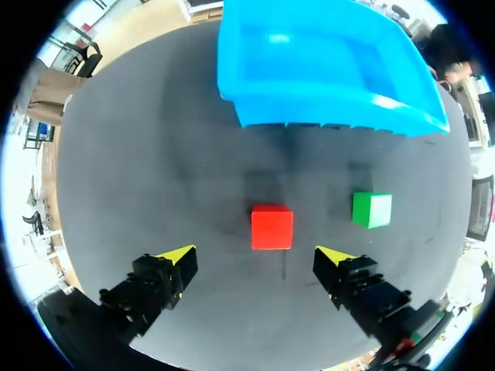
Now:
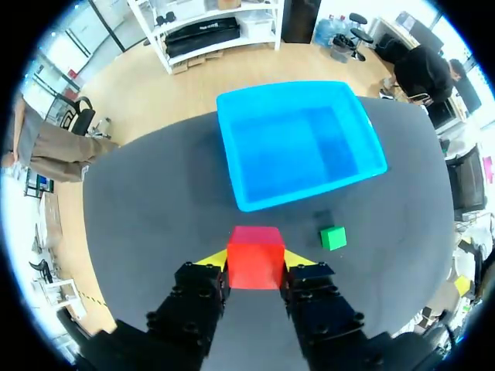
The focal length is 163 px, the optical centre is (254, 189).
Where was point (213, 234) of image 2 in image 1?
[181, 166]
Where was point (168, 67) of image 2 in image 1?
[187, 15]
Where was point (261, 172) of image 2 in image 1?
[276, 81]
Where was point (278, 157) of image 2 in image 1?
[305, 69]
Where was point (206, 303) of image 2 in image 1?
on the gripper
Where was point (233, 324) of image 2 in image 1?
[195, 311]
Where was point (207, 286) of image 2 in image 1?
on the gripper
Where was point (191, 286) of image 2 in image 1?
on the gripper
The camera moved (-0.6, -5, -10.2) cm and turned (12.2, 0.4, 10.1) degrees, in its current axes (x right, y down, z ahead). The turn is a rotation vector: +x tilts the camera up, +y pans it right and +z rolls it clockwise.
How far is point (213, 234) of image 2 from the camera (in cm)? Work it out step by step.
Same point in image 1: (181, 166)
Lens distortion: too large to triangulate
Estimated depth ~ 24.5 cm
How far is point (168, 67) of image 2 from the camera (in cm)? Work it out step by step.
Same point in image 1: (187, 15)
Lens distortion: too large to triangulate
Estimated depth ~ 108.9 cm
